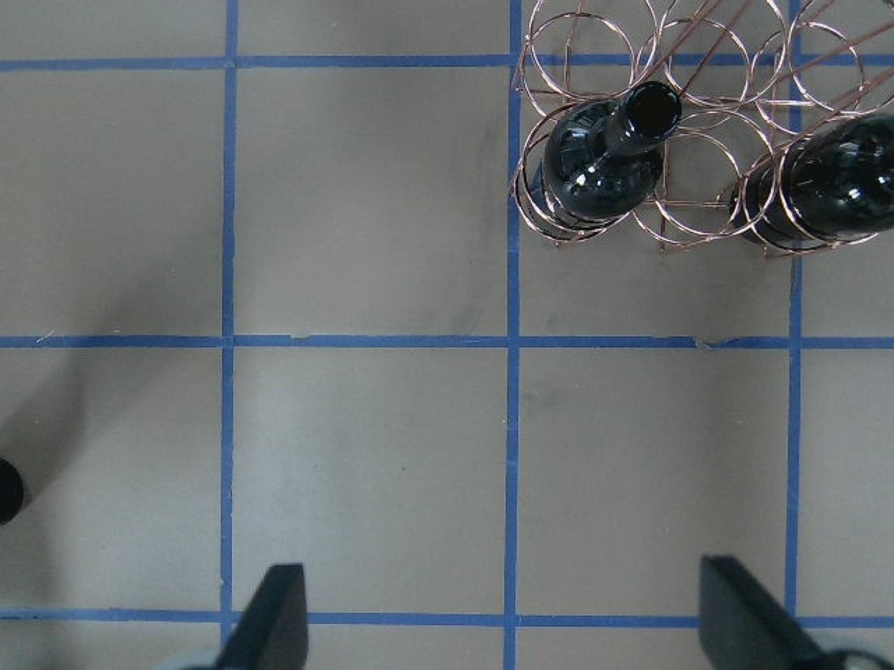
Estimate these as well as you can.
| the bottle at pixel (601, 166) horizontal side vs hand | Right |
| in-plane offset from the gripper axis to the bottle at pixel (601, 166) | Right: 7.2 cm / up: 13.4 cm |
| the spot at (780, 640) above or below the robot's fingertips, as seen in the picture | Below |
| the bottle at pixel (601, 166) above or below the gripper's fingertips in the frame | Above |
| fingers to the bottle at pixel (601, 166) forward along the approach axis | 21.4 cm |
